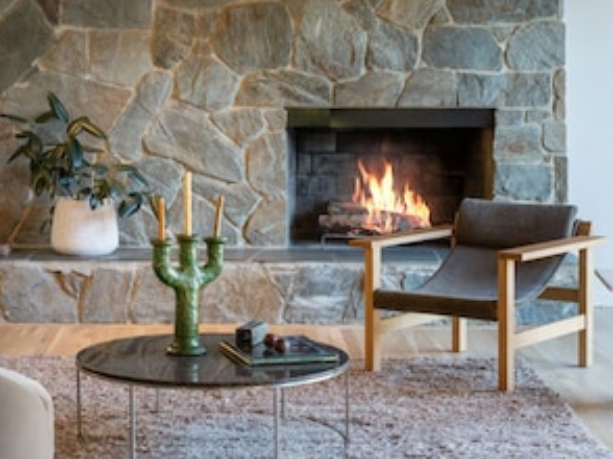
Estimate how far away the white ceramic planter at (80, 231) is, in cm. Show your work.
Endpoints: (50, 228), (119, 228)
Actual size ~ 33.1 cm
Size in pixels = 119 - 50 = 69 px
Focal length ~ 1380 px
Depth = focal length * actual size / size in pixels = 1380 * 33.1 / 69 = 662.0 cm
